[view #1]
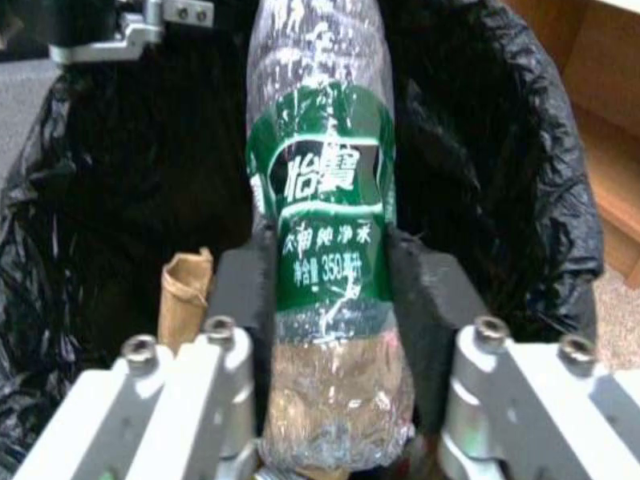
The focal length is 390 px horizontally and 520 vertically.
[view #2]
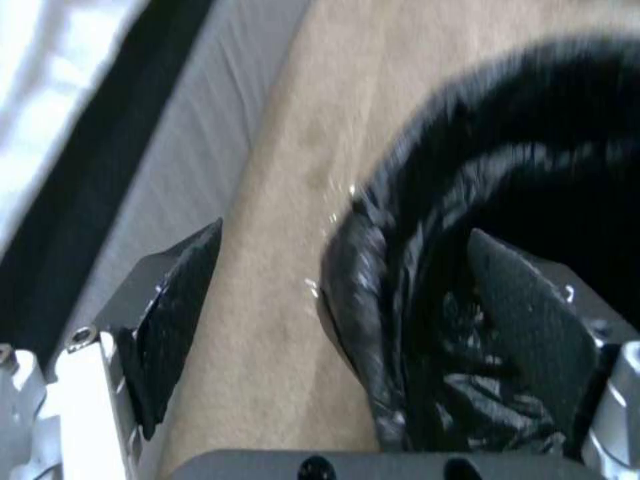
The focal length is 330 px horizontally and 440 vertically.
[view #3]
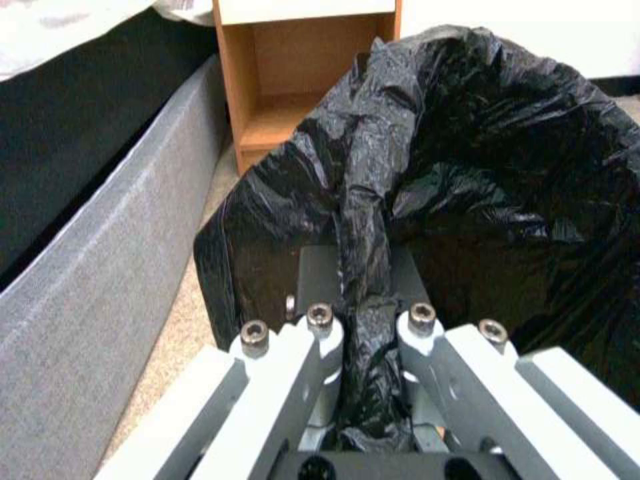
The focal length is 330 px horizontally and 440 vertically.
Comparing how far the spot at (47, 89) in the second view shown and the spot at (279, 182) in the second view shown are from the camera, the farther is the spot at (279, 182) in the second view shown.
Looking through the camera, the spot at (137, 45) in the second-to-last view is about 31.5 centimetres away.
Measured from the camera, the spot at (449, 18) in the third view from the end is 20.1 centimetres away.
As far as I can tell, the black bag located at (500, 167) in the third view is 18.2 centimetres from the camera.
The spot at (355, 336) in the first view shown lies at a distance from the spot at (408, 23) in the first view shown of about 14.9 centimetres.
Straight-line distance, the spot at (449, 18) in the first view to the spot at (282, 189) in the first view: 12.8 centimetres.
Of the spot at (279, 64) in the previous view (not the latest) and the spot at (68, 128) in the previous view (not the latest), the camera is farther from the spot at (279, 64) in the previous view (not the latest).
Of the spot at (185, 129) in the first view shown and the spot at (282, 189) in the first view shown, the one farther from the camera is the spot at (185, 129) in the first view shown.
